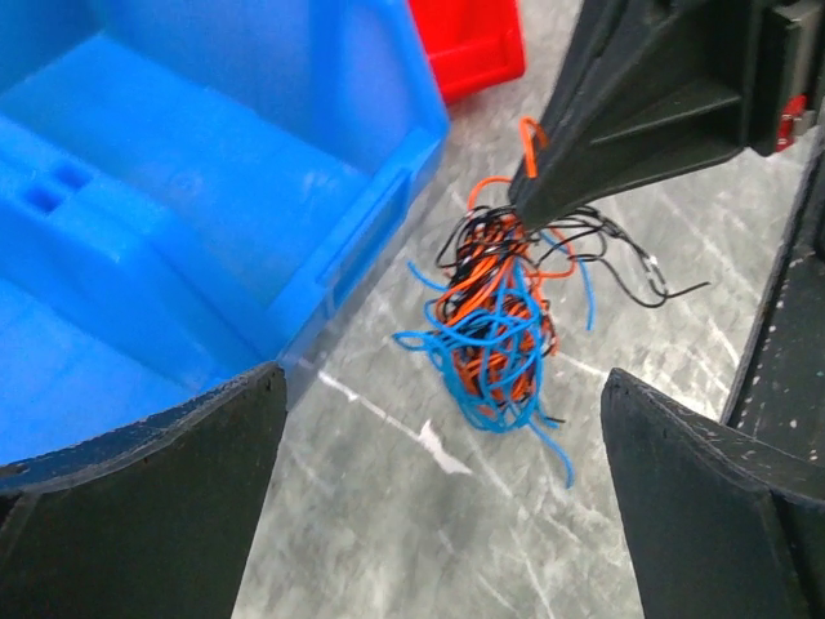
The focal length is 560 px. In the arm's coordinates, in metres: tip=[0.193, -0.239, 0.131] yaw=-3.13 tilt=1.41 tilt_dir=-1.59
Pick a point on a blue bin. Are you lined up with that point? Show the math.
Blue bin: at (179, 147)
Going straight down, the gripper lands at: (399, 481)
Offset right in the image ~ -0.135 m
Offset up in the image ~ 0.171 m
Image right, in the arm's axes = (cos(yaw), sin(yaw)) = (cos(-3.13), sin(-3.13)) = (-1.000, -0.012)
Image up, in the arm's axes = (-sin(yaw), cos(yaw)) = (0.012, -1.000)
Move = offset right * image right + offset up * image up = -0.135 * (-1.000, -0.012) + 0.171 * (0.012, -1.000) = (0.137, -0.169) m
Goal = tip + move = (0.193, -0.239) + (0.137, -0.169) = (0.330, -0.408) m
Distance to move = sqrt(0.137**2 + (-0.169)**2) = 0.218 m
Lined up (within 0.02 m)? 0.218 >= 0.02, so no
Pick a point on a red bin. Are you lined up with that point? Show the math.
Red bin: at (468, 29)
Going straight down, the gripper lands at: (399, 481)
Offset right in the image ~ 0.020 m
Offset up in the image ~ 0.282 m
Image right, in the arm's axes = (cos(yaw), sin(yaw)) = (cos(-3.13), sin(-3.13)) = (-1.000, -0.012)
Image up, in the arm's axes = (-sin(yaw), cos(yaw)) = (0.012, -1.000)
Move = offset right * image right + offset up * image up = 0.020 * (-1.000, -0.012) + 0.282 * (0.012, -1.000) = (-0.017, -0.282) m
Goal = tip + move = (0.193, -0.239) + (-0.017, -0.282) = (0.176, -0.521) m
Distance to move = sqrt((-0.017)**2 + (-0.282)**2) = 0.283 m
Lined up (within 0.02 m)? 0.283 >= 0.02, so no
